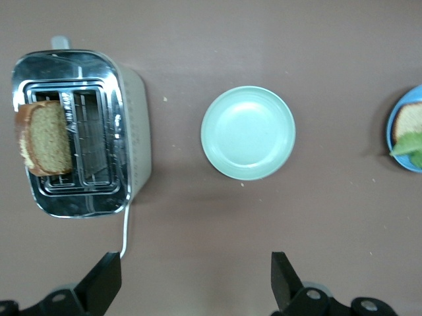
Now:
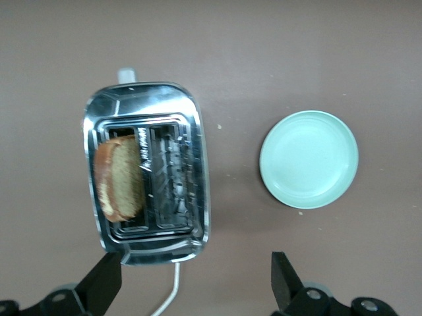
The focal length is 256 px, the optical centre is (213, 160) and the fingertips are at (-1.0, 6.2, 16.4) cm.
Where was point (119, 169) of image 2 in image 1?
[43, 129]
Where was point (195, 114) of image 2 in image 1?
[115, 81]
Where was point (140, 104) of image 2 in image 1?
[63, 70]
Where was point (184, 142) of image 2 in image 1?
[106, 107]
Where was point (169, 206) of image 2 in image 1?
[101, 167]
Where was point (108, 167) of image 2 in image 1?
[27, 125]
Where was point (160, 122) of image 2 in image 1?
[83, 88]
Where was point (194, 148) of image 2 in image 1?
[115, 113]
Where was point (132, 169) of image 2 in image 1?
[61, 130]
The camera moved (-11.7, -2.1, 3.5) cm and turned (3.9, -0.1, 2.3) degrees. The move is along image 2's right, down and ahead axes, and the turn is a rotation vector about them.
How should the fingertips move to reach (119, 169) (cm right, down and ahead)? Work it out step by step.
In image 1: (43, 129)
Lens distortion: small
Corrected for the turn = (43, 129) rotated by (-3.9, 0.1, -2.3) degrees = (44, 153)
Disparity in x = 44 - 119 = -75 px
Pixels from centre = 44 - 213 = -169 px
Depth = (focal length × move right - pixels from centre × move ahead) / disparity = (256 × (-11.7) - (-169) × 3.5) / (-75) = (-2995.2 - (-591.5)) / (-75) = -2403.7 / (-75) = 32.0 cm
Right of the camera = (x - centre x) × depth / focal length = (119 - 213) × 32.0 / 256 = -11.8 cm
Down from the camera = (y - centre y) × depth / focal length = (169 - 160) × 32.0 / 256 = 1.1 cm
From the fingertips = (right, down, depth) - fingertips = (-11.8, 1.1, 32.0) - (-1.0, 6.2, 16.4) = (-10.8, -5.1, 15.6) cm
If I closed now, would that point be between the fingertips? no
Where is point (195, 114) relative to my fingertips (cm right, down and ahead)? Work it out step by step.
In image 1: (115, 81)
Lens distortion: small
Corrected for the turn = (115, 81) rotated by (-3.9, 0.1, -2.3) degrees = (115, 104)
Disparity in x = 115 - 195 = -80 px
Pixels from centre = 115 - 213 = -98 px
Depth = (focal length × move right - pixels from centre × move ahead) / disparity = (256 × (-11.7) - (-98) × 3.5) / (-80) = (-2995.2 - (-343)) / (-80) = -2652.2 / (-80) = 33.2 cm
Right of the camera = (x - centre x) × depth / focal length = (195 - 213) × 33.2 / 256 = -2.3 cm
Down from the camera = (y - centre y) × depth / focal length = (114 - 160) × 33.2 / 256 = -6.0 cm
From the fingertips = (right, down, depth) - fingertips = (-2.3, -6.0, 33.2) - (-1.0, 6.2, 16.4) = (-1.3, -12.2, 16.8) cm
If I closed now, would that point be between the fingertips? no
